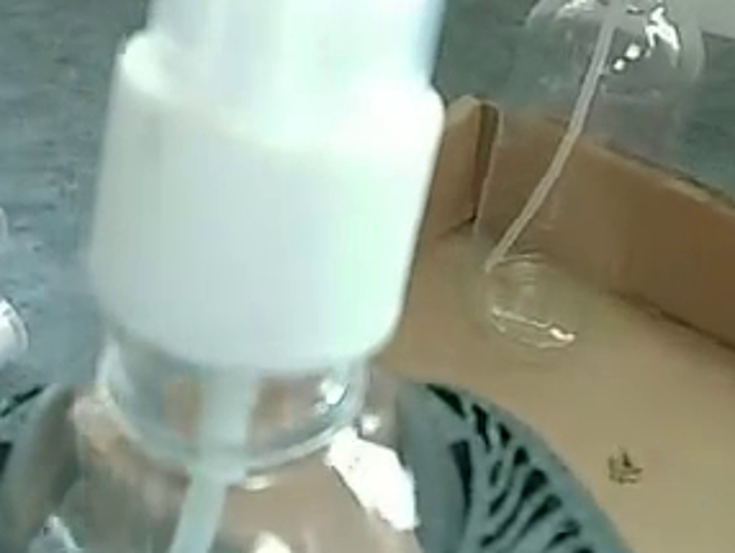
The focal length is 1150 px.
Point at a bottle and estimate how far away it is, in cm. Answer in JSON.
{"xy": [612, 50], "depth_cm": 25.1}
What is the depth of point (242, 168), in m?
0.090
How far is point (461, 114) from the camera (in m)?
0.314
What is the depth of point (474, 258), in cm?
32.0
